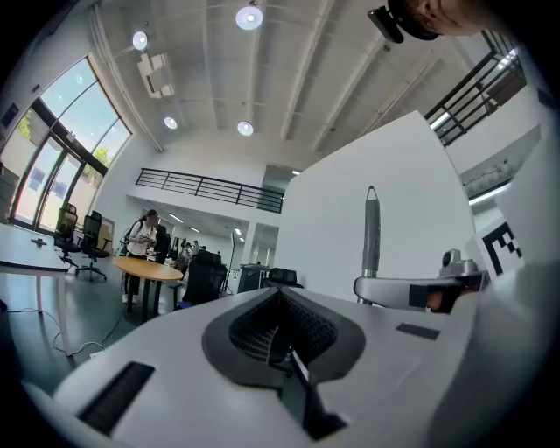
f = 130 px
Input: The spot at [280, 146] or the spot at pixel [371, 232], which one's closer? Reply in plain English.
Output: The spot at pixel [371, 232] is nearer the lens.
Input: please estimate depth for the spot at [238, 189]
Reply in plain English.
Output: Close to 467 cm.
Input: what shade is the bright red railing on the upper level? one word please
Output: black
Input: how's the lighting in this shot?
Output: bright, with daylight and ceiling lights
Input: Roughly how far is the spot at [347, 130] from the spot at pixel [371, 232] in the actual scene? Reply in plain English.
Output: I get 627 cm.
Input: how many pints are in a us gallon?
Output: 8 pints
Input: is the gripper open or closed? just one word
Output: open
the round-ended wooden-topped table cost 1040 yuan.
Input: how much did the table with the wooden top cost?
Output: 1040 yuan
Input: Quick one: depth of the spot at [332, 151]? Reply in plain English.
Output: Approximately 567 cm.
